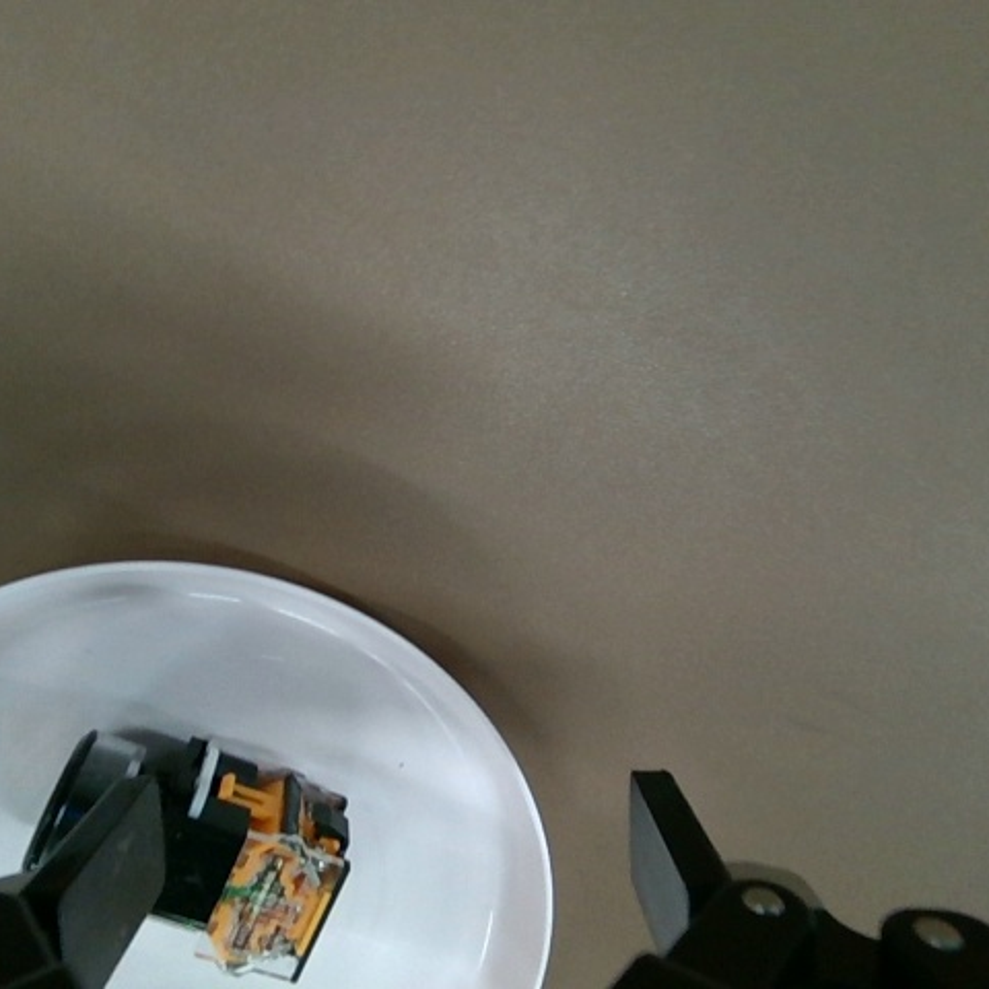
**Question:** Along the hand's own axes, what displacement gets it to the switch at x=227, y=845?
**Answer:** Estimate: 0.037 metres left, 0.018 metres down and 0.009 metres forward.

